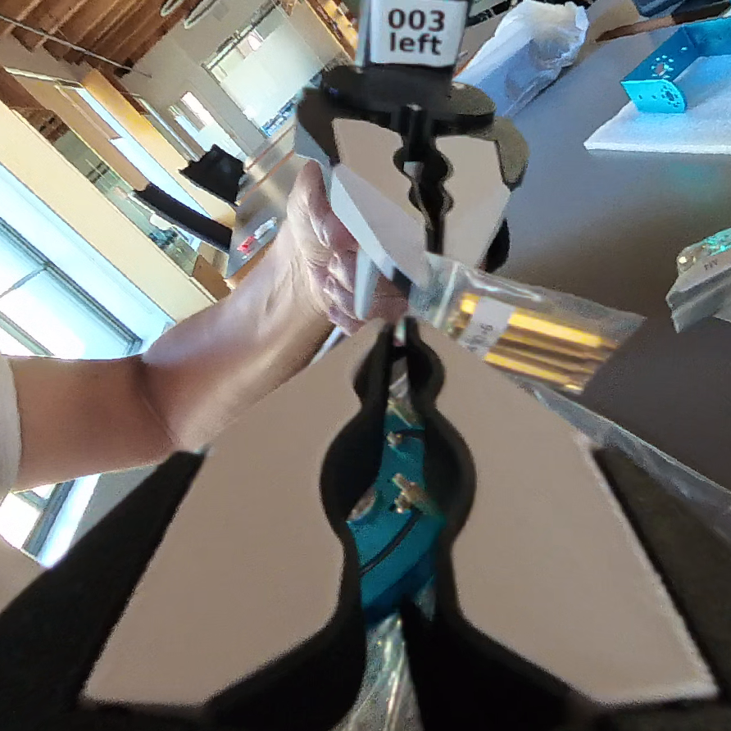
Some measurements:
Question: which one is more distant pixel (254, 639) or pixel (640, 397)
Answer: I think pixel (640, 397).

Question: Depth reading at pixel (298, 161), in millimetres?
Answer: Pixel (298, 161) sits about 2063 mm away.

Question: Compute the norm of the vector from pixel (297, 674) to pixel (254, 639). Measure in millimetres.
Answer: Roughly 6 mm.

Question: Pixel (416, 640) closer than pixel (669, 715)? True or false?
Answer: False

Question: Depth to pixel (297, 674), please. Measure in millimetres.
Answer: It's 67 mm away.

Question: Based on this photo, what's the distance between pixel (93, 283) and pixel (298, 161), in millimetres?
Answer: They're about 3543 mm apart.

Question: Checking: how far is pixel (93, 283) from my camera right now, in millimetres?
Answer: Its depth is about 5109 mm.

